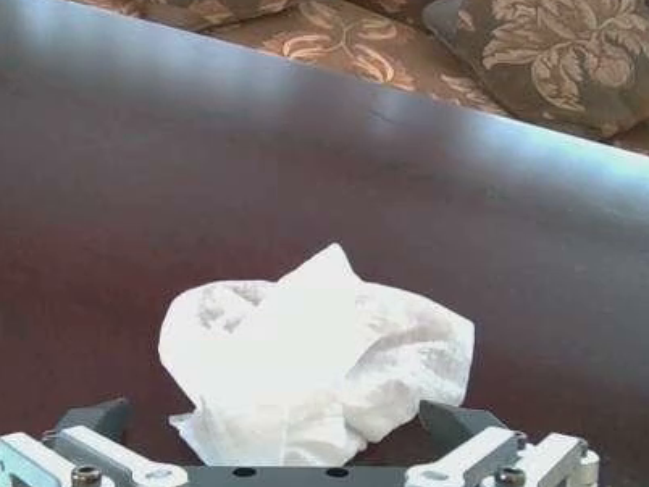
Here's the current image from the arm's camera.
- distance from camera to point (586,42): 110cm.
- point (586,28) rearward offset from the crumpled white tissue seen at (309,355): 88cm.
- point (284,436) depth (from camera): 20cm.
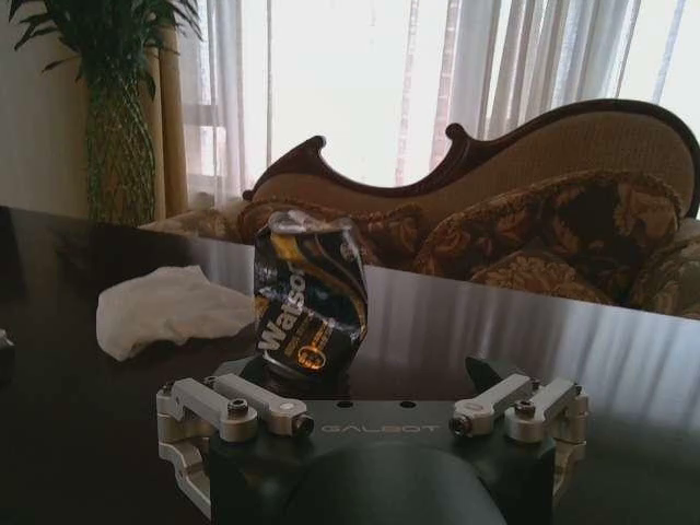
- distance from camera to the can seen at (308,311): 26cm.
- point (53,129) rearward offset from point (187,280): 211cm.
- the tissue seen at (170,306) depth (from camera): 30cm.
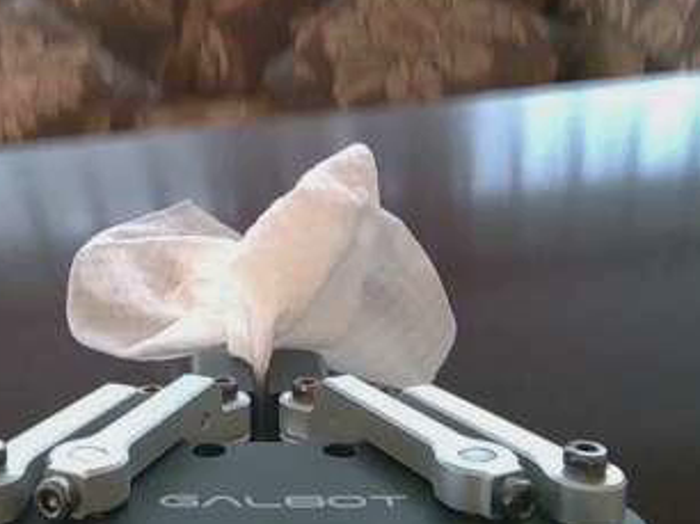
- distance from camera to point (671,223): 47cm.
- point (593,152) rearward offset from point (545,426): 16cm.
- point (621,156) depth (from camera): 52cm.
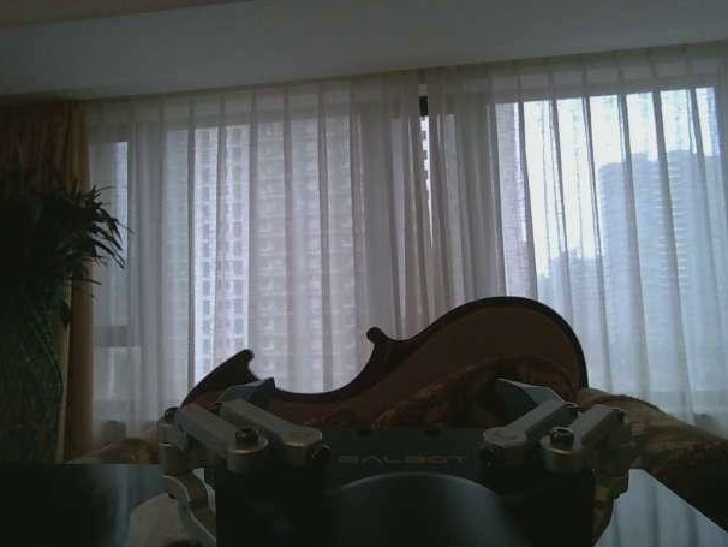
- distance from camera to point (41,137): 264cm.
- point (591,178) rearward offset from point (604,30): 35cm.
- point (612,91) depth (from camera): 248cm.
